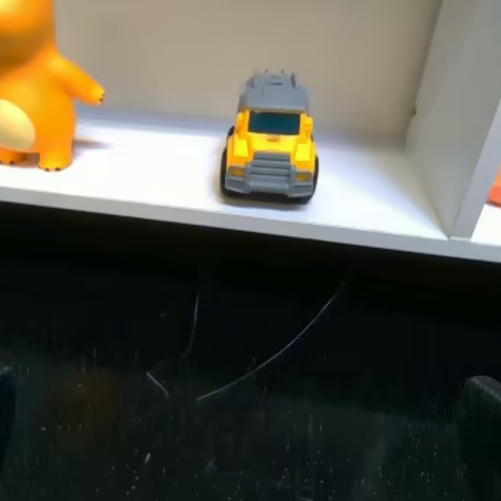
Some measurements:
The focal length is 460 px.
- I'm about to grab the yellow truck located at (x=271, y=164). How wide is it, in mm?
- 53 mm.
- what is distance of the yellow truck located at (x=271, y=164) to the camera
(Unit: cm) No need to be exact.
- 28 cm.
